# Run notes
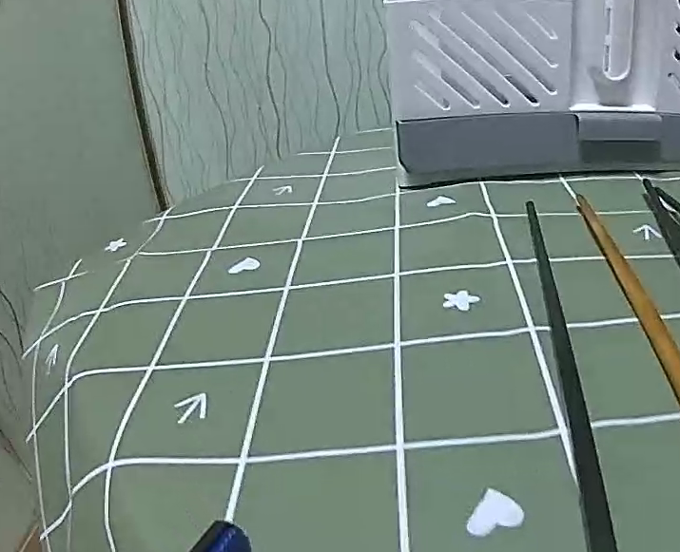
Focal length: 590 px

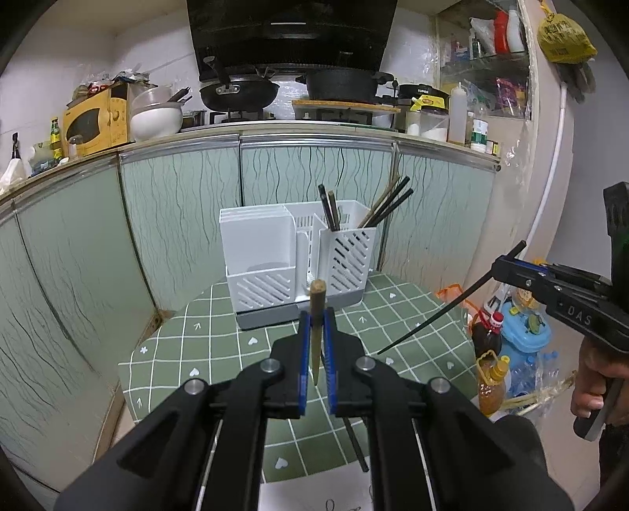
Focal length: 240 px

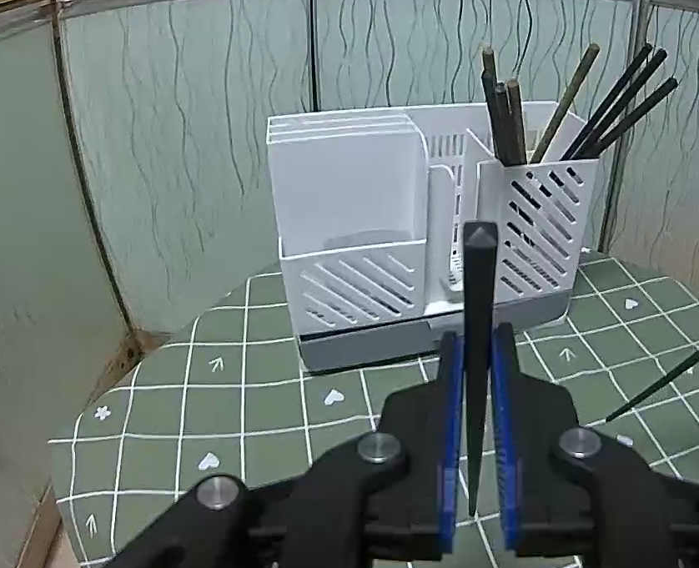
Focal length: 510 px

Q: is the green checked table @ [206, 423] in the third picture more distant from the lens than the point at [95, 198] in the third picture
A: no
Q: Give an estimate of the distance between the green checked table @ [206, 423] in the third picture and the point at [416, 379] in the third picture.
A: 0.169 metres
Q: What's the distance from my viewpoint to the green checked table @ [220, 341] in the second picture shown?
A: 0.359 metres
